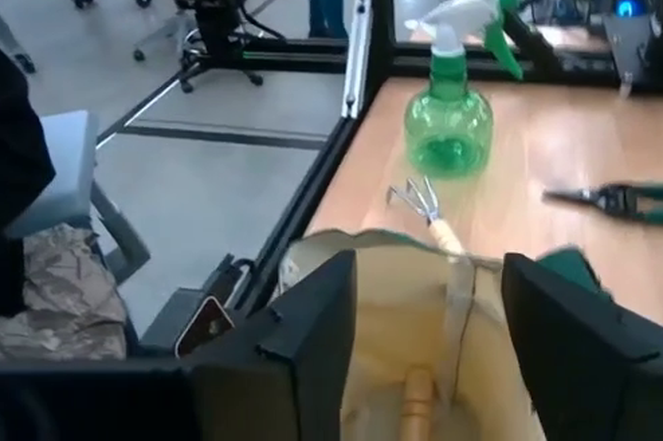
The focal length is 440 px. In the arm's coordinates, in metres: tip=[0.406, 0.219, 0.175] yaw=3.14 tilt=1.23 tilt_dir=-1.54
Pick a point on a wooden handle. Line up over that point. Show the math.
Wooden handle: pixel (416, 401)
Going straight down, the gripper lands: below the picture
Offset right in the picture: about -0.013 m
Offset up in the picture: about 0.042 m
Picture right, in the arm's axes = (cos(yaw), sin(yaw)) = (cos(3.14), sin(3.14)) = (-1.000, 0.002)
Picture up, in the arm's axes = (-sin(yaw), cos(yaw)) = (-0.002, -1.000)
Move = offset right * picture right + offset up * picture up = -0.013 * (-1.000, 0.002) + 0.042 * (-0.002, -1.000) = (0.013, -0.042) m
New position = tip + move = (0.406, 0.219) + (0.013, -0.042) = (0.419, 0.177) m
Distance to move = sqrt(0.013^2 + (-0.042)^2) = 0.044 m
Lined up before the move (within 0.02 m)? 0.044 >= 0.02, so no
